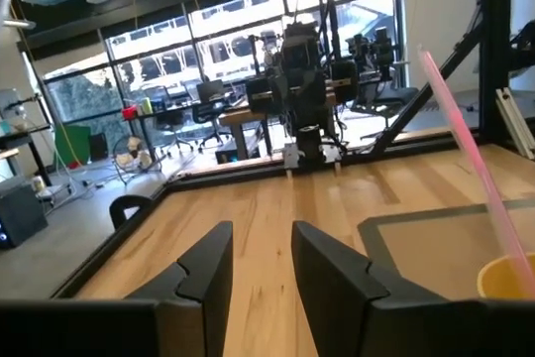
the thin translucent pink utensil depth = 18.5 centimetres
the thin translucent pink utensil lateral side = Right
